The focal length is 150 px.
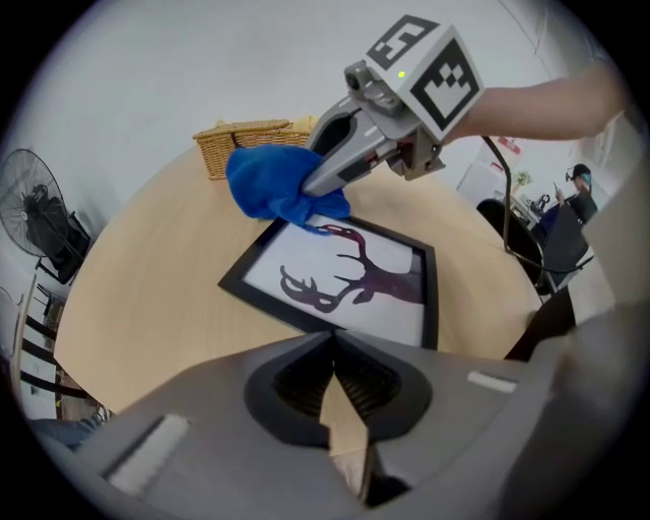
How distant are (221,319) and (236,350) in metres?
0.032

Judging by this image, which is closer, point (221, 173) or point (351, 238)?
point (351, 238)

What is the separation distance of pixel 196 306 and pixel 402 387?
17.1 cm

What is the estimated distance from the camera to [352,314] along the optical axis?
126mm

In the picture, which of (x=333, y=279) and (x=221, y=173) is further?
(x=221, y=173)

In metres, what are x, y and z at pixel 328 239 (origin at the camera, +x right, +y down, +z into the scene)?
(0.002, -0.023, 0.176)

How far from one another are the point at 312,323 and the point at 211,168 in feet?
1.174

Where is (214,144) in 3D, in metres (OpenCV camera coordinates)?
(-0.210, -0.215, 0.209)

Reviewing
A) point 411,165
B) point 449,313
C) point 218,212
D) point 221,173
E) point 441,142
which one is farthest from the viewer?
point 221,173

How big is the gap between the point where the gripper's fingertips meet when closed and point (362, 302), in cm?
3.6

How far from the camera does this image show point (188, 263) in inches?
5.66

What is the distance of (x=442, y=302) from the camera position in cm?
14.8

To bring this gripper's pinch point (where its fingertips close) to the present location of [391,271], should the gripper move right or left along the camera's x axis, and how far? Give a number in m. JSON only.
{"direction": "right", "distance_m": 0.062}

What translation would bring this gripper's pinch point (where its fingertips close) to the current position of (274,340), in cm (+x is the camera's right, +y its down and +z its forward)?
(-5.0, 1.4, 0.3)

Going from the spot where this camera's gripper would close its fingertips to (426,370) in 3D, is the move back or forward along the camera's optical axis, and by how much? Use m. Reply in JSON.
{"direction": "back", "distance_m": 0.062}

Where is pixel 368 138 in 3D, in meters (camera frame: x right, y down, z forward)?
(0.034, -0.100, 0.106)

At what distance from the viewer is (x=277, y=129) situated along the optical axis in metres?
0.208

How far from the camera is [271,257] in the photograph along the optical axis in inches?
6.01

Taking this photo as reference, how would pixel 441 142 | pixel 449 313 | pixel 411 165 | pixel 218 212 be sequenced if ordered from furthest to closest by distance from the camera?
pixel 218 212, pixel 449 313, pixel 411 165, pixel 441 142

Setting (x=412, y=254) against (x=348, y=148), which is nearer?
(x=348, y=148)

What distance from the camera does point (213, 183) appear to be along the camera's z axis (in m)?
0.258

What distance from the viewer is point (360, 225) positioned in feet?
0.639

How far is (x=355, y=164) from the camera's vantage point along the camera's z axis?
122 millimetres

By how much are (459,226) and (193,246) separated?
1.466 ft

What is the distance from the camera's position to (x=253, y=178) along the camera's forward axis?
0.128 meters

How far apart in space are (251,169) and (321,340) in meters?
0.155

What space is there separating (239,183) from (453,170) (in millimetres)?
1366
